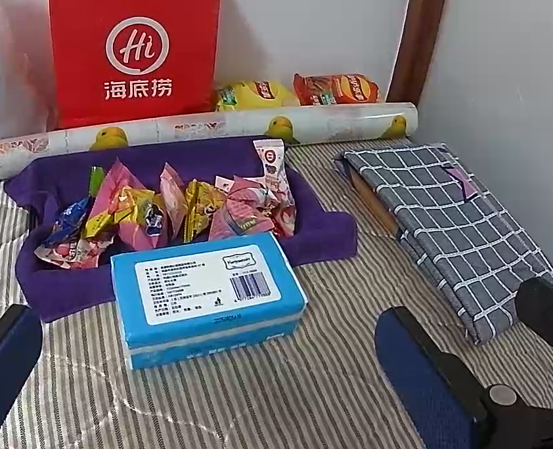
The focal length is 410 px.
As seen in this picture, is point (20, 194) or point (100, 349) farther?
point (20, 194)

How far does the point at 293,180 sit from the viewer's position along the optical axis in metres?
0.51

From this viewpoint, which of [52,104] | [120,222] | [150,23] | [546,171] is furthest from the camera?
[546,171]

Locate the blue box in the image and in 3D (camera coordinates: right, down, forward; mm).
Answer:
(206, 297), at (-56, 60, 324)

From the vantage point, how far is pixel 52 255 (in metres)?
0.36

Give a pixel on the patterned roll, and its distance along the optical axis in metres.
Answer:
[149, 138], 0.506 metres

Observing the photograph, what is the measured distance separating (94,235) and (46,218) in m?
0.08

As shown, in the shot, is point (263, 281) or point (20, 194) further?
point (20, 194)

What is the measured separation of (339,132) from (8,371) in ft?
2.03

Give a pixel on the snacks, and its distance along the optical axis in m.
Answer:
[176,213], 0.408 m

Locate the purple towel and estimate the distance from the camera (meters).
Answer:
[324,233], 0.444 meters

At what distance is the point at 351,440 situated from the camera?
309mm

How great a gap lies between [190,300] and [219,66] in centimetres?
49.2

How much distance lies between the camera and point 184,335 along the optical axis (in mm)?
307

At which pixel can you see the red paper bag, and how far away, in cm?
(136, 41), 46.0 cm

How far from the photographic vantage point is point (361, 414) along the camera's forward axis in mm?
330

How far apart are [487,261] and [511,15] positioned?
0.45 meters

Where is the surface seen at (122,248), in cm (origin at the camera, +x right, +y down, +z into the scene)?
(-15.8, 2.6, 39.6)

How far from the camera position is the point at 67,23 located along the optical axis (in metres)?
0.41

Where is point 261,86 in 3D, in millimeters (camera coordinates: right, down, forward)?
(-22, -232, 657)

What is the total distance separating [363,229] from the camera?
520 mm

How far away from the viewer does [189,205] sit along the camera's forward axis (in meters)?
0.42

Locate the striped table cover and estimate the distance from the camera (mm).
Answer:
(188,446), 280 mm
